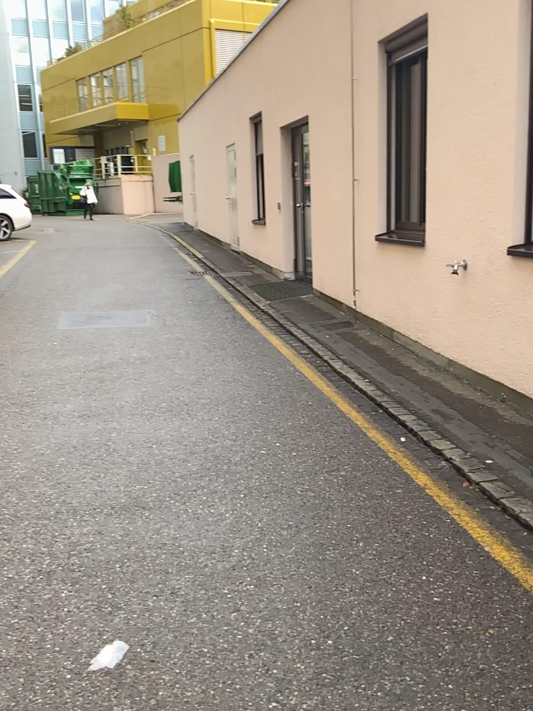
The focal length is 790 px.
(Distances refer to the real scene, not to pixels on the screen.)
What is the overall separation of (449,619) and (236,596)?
79 cm

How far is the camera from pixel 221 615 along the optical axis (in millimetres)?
2873

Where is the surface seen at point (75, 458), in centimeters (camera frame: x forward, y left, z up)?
(436, 104, -56)

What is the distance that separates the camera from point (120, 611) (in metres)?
2.90

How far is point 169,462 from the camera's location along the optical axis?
4.33 m

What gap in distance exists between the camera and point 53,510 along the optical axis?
3.75 m

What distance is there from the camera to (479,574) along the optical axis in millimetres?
3175

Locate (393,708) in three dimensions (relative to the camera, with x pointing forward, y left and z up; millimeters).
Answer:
(2375, -380, -1057)

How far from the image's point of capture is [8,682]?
2.50m

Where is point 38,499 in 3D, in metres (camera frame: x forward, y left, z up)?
(3.86, 1.11, -0.70)

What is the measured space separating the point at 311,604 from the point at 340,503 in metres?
0.95

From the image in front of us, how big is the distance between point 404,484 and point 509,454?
70 centimetres

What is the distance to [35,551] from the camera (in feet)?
11.0

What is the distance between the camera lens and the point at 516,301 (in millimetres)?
4874

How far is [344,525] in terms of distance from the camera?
3.62 meters
